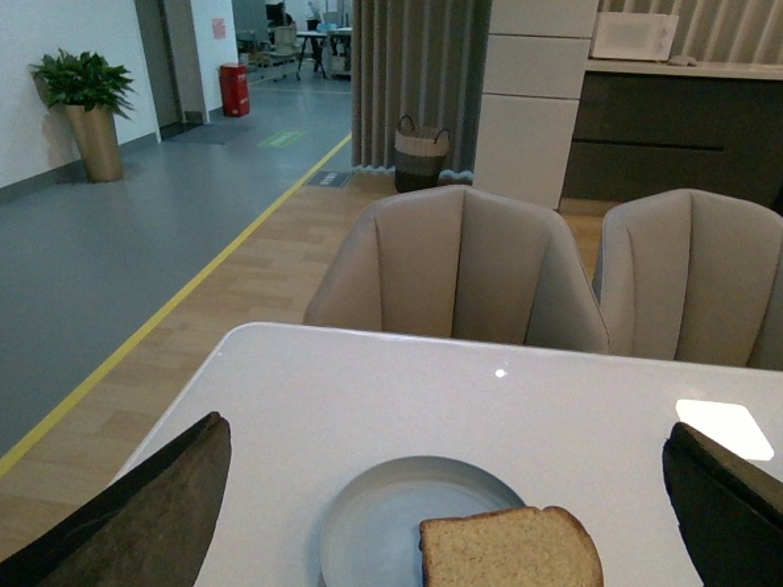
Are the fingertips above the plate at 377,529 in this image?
yes
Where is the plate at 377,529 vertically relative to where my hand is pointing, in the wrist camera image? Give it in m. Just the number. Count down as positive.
0.337
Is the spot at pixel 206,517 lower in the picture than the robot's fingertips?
yes
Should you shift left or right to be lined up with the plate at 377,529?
left
